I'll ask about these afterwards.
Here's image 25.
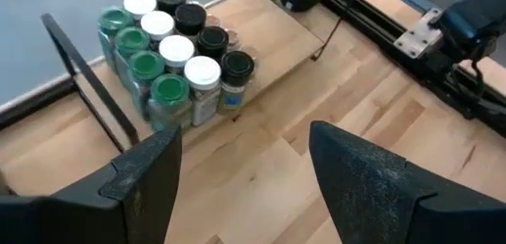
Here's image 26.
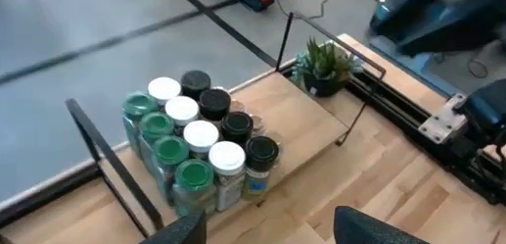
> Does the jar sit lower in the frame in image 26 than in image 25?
yes
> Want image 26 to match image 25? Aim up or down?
down
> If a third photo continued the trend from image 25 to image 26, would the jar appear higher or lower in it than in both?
lower
